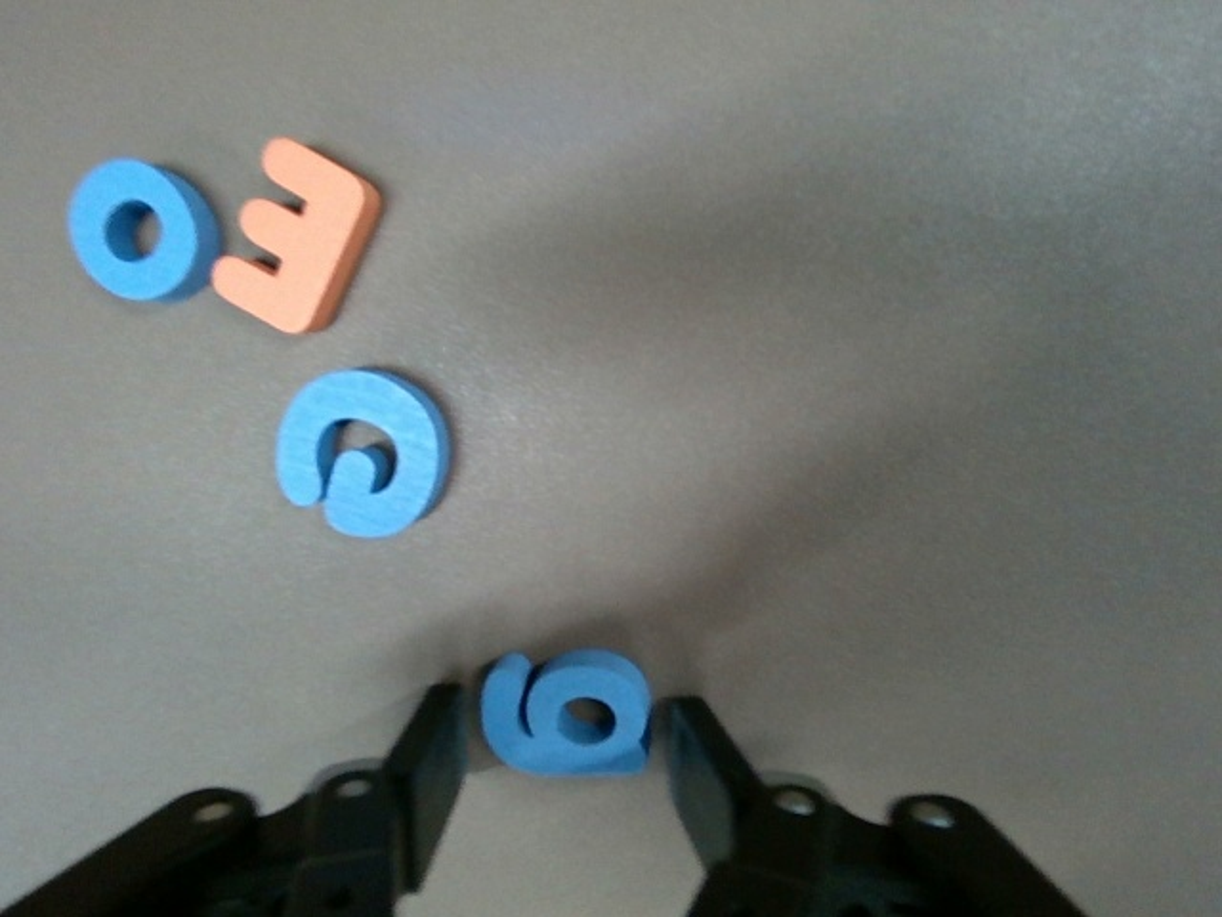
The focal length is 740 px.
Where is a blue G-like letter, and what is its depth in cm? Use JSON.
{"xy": [371, 501], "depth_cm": 14.2}
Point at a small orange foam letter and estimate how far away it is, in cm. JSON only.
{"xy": [319, 239], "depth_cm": 13.4}
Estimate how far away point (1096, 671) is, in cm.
14.0
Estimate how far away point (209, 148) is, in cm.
13.9
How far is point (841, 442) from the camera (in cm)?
13.7
